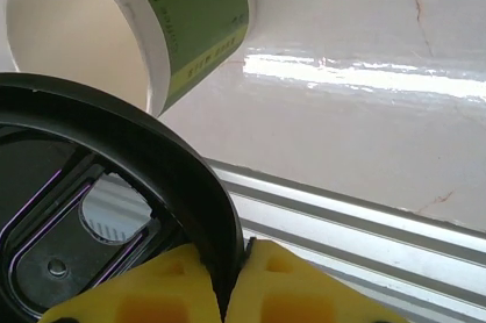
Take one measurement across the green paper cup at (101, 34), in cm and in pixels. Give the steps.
Physical size ≈ 12.0 cm
Edges: (7, 38), (248, 29)
Apparent size = √((248 - 7)² + (38 - 29)²) = 241 px
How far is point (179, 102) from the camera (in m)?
0.323
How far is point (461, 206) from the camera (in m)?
0.241
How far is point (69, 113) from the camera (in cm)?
8.2
